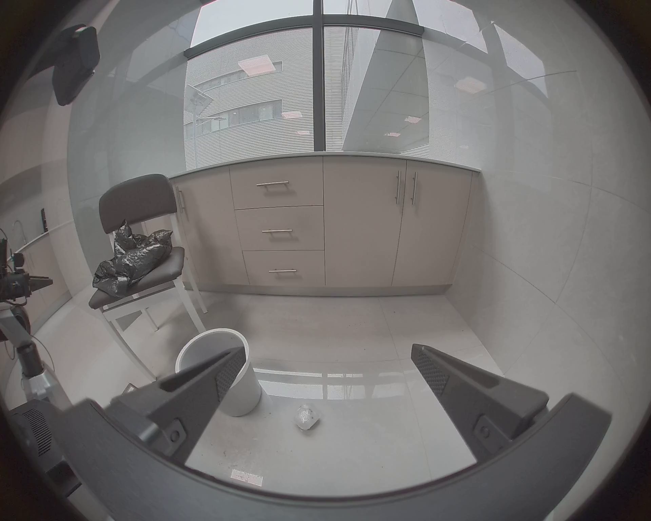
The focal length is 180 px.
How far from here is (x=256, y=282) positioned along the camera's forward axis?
3.244ft

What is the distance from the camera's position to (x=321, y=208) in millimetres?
788

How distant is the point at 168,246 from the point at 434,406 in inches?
45.52

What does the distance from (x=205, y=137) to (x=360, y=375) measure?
6.268 feet

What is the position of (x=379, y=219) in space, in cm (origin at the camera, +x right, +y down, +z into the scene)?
(25.5, -19.2, 79.7)

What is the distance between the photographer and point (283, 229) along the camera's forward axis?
0.84 m

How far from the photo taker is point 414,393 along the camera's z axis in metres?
0.51

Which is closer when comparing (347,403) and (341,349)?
(347,403)

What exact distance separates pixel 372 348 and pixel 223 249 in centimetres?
92.5

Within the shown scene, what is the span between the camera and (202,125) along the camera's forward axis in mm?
1030

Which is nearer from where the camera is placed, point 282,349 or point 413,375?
point 413,375

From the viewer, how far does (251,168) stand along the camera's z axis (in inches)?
28.10

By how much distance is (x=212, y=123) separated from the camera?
103.2 centimetres

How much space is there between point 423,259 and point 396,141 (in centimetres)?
86.4

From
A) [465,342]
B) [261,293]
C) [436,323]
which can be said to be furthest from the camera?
[261,293]

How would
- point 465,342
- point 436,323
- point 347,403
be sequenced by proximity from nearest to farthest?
point 347,403
point 465,342
point 436,323

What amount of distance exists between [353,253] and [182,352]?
2.666ft

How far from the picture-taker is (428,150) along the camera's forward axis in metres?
1.07

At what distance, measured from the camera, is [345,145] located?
1.08 metres

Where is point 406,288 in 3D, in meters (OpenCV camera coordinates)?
(0.506, 0.174, 1.026)

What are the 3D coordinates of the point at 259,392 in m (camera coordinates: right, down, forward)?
(-0.231, 0.465, 0.506)

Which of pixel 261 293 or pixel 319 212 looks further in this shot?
pixel 261 293

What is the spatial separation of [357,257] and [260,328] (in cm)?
61.6
